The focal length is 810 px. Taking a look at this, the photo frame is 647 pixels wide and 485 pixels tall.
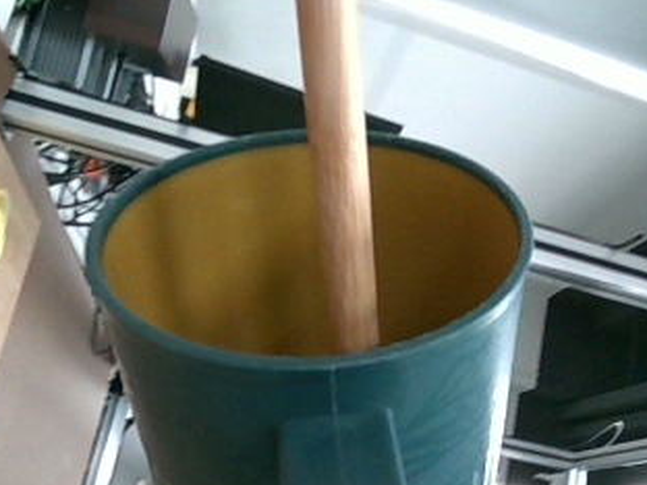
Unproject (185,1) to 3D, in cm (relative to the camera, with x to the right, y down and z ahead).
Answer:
(-13.6, -24.1, 86.3)

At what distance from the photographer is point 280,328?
188 millimetres

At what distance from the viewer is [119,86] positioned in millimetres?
919

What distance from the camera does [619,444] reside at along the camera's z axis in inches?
65.19

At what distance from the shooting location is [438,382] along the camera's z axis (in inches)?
4.64

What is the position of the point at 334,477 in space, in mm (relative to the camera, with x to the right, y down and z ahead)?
(2, 32, 108)

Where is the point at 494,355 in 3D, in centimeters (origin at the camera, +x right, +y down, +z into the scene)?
(2.7, 1.8, 12.5)

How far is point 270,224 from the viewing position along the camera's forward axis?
0.580 ft

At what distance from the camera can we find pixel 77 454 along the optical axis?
1.653m

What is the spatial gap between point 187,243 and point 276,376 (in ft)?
0.192

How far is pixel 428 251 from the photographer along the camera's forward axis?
0.177 m

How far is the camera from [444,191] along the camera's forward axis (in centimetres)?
16.9

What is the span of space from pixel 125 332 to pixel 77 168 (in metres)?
0.976

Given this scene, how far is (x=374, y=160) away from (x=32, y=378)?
3.439ft

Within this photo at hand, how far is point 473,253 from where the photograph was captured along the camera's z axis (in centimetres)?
16.6
